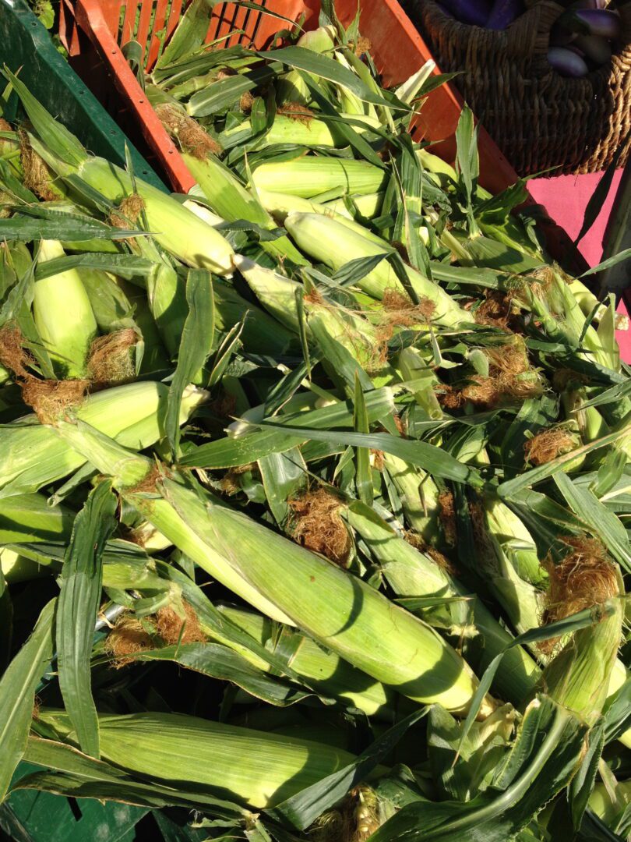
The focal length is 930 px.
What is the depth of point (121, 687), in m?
0.57
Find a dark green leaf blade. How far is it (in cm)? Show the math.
Pixel: (83, 610)
Endpoints: (81, 746), (101, 483)
Apparent span = √((101 - 81)² + (746 - 483)²) = 264 px
Real span ≈ 14.3 cm
Distance from the camera = focal length · real span / apparent span = 930 · 14.3 / 264 = 50.4 cm
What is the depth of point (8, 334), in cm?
54.1
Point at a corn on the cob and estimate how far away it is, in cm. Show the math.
Pixel: (213, 756)
Endpoints: (41, 718), (347, 764)
Apparent span = √((347 - 41)² + (764 - 718)²) = 309 px
Real span ≈ 17.2 cm
Distance from the camera = focal length · real span / apparent span = 930 · 17.2 / 309 = 51.8 cm
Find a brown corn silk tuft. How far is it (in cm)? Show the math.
Pixel: (578, 581)
Endpoints: (539, 648), (601, 543)
Apparent span = √((601 - 539)² + (648 - 543)²) = 122 px
Real span ≈ 7.0 cm
Distance from the camera = focal length · real span / apparent span = 930 · 7.0 / 122 = 53.4 cm
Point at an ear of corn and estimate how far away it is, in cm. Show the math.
Pixel: (378, 279)
Endpoints: (288, 217), (469, 321)
Apparent span = √((469 - 288)² + (321 - 217)²) = 209 px
Real span ≈ 15.1 cm
Distance from the camera = focal length · real span / apparent span = 930 · 15.1 / 209 = 67.2 cm
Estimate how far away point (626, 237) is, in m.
0.85
